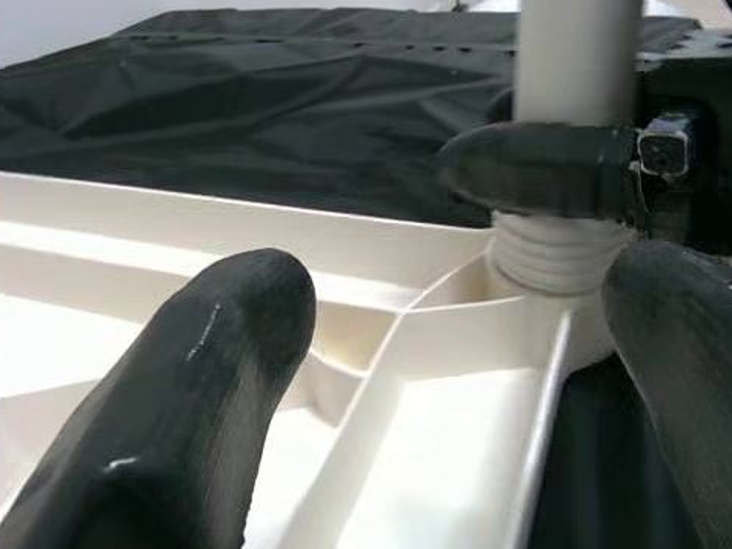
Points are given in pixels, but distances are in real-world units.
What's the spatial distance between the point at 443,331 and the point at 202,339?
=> 14.0cm
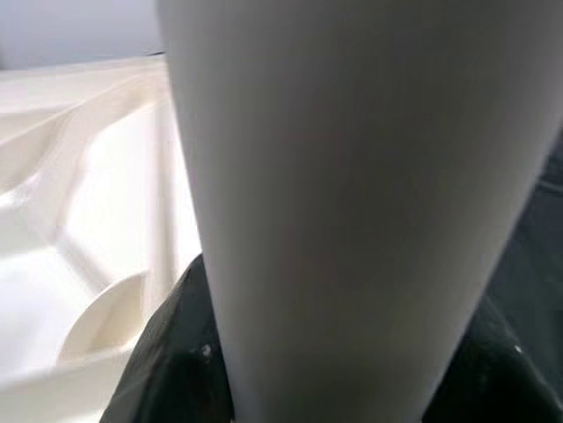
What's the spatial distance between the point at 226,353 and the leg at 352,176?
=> 3.8cm
